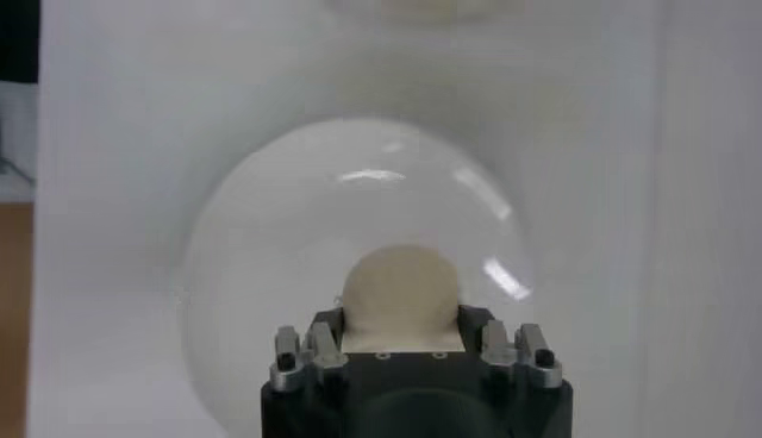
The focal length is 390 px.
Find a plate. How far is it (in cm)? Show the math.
Location: (262, 251)
Endpoints: (184, 321), (499, 190)
Span in pixels = sqrt((499 - 184)^2 + (321 - 190)^2) = 341 px
Real span ≈ 29.1 cm
Depth = focal length * real span / span in pixels = 390 * 29.1 / 341 = 33.3 cm
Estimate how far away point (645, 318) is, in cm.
43.7
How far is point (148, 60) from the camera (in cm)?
31.7
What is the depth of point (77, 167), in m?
0.308
